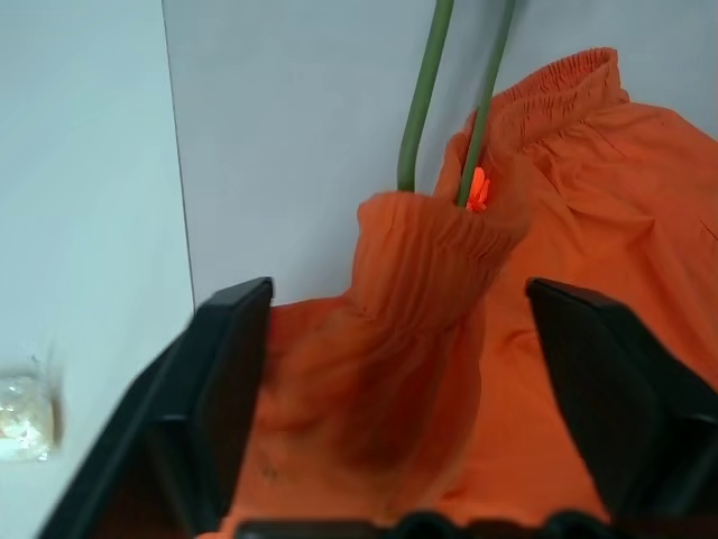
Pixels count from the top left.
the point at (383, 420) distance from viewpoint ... 10.1cm
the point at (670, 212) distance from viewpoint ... 22.2cm
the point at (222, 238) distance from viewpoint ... 32.9cm
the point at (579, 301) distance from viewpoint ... 8.5cm
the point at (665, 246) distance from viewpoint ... 21.9cm
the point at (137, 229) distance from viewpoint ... 35.8cm
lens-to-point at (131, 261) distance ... 35.5cm
